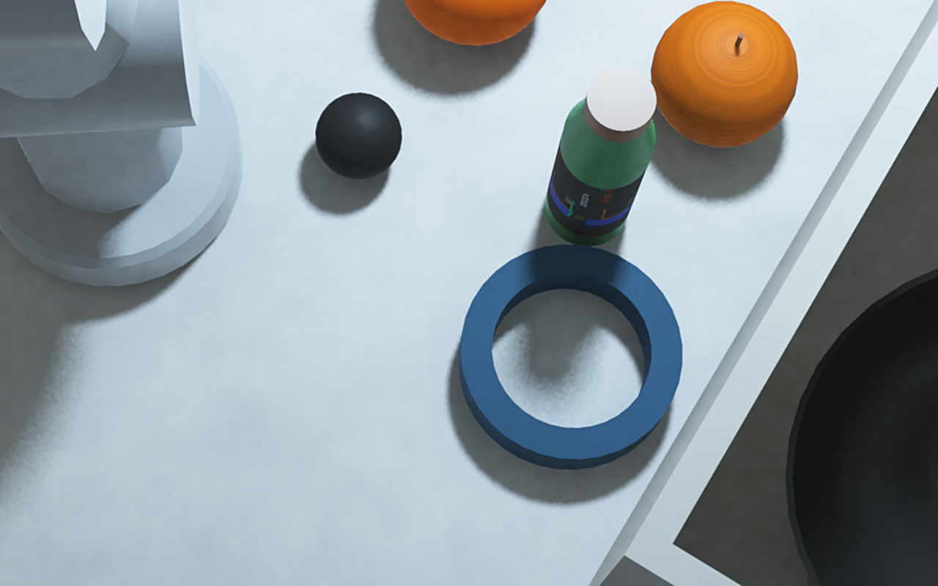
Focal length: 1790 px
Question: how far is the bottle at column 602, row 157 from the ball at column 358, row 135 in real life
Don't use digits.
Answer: Thirteen centimetres.

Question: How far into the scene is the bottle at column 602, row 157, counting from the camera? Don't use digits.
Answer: Seventy-nine centimetres.

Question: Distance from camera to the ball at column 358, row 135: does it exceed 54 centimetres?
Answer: Yes.

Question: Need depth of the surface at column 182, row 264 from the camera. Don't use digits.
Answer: Eighty-seven centimetres.

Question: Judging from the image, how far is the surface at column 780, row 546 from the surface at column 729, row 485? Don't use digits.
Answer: Four centimetres.

